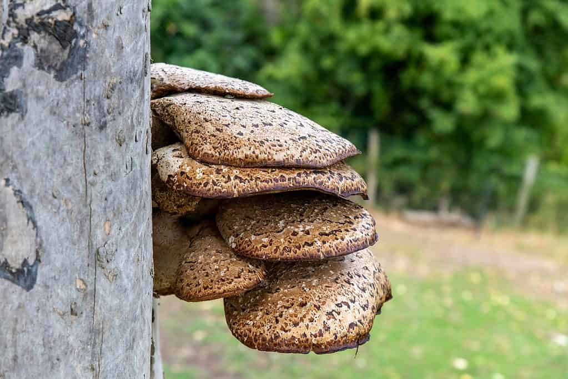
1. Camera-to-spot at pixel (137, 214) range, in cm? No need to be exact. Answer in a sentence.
Measured from the camera, the spot at pixel (137, 214) is 91 centimetres away.
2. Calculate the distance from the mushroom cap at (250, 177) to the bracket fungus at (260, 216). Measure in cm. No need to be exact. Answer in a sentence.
Measured point to point, the mushroom cap at (250, 177) and the bracket fungus at (260, 216) are 9 centimetres apart.
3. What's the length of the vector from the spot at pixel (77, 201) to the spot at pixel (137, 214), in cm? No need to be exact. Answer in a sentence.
The distance from the spot at pixel (77, 201) to the spot at pixel (137, 214) is 8 centimetres.
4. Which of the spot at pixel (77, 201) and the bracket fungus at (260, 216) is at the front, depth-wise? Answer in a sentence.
Measured from the camera, the closer of the spot at pixel (77, 201) and the bracket fungus at (260, 216) is the spot at pixel (77, 201).
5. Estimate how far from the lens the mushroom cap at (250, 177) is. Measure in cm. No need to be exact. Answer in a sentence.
Along the camera's viewing axis, the mushroom cap at (250, 177) is 96 centimetres out.
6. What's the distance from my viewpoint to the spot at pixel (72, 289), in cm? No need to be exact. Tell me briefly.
The depth of the spot at pixel (72, 289) is 87 centimetres.
